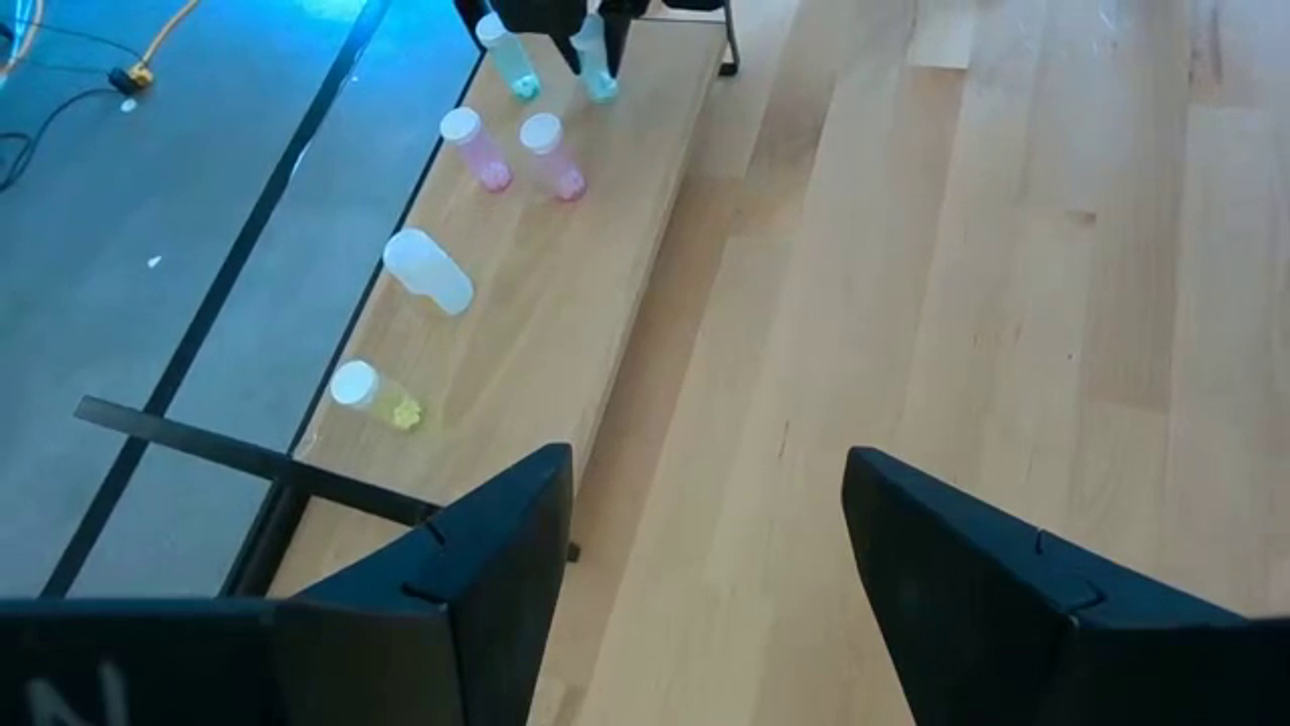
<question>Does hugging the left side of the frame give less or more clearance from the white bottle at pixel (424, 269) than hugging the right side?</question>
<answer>Less.</answer>
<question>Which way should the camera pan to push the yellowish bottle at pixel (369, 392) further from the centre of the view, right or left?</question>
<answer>Right.</answer>
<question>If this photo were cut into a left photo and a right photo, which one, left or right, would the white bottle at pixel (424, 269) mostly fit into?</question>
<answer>Left.</answer>
